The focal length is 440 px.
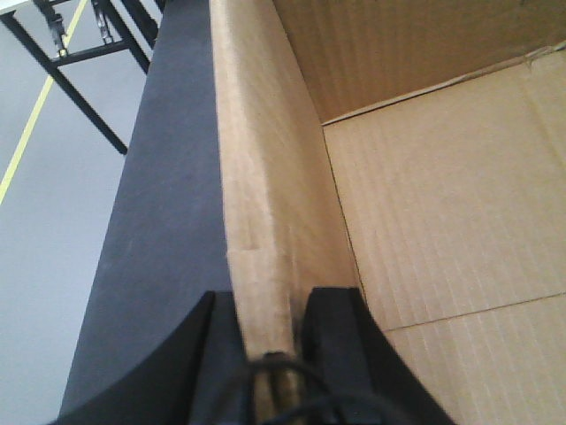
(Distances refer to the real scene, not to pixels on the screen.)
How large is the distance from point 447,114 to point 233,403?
0.291 metres

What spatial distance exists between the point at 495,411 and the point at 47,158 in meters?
3.130

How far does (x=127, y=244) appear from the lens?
0.616m

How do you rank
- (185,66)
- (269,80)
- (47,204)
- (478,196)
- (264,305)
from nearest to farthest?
1. (264,305)
2. (269,80)
3. (478,196)
4. (185,66)
5. (47,204)

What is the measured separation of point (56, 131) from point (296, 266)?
132.36 inches

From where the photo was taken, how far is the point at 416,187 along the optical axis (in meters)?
0.300

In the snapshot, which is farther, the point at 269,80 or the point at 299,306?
the point at 269,80

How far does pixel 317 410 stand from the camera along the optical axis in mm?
71

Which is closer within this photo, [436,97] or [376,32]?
[376,32]

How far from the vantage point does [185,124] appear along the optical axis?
2.400ft

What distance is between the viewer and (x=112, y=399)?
6.6 centimetres

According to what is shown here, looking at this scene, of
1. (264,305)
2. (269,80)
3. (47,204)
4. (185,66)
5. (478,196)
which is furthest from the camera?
(47,204)

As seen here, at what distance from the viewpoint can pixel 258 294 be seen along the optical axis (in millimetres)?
90

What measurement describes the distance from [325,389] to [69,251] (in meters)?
2.542

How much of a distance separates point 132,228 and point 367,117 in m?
0.421

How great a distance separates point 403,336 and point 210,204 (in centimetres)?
38.0

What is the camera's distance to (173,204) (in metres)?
0.631

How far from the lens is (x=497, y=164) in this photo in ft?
0.965

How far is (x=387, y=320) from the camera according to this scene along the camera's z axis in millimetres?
267

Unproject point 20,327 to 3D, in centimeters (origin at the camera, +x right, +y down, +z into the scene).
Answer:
(-124.2, 66.4, 217.9)

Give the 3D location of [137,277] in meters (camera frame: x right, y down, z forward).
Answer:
(-0.177, 0.111, 0.576)

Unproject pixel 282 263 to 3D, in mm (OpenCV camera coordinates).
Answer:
(2, 16, 97)

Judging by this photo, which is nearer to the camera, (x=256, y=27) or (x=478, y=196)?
(x=256, y=27)
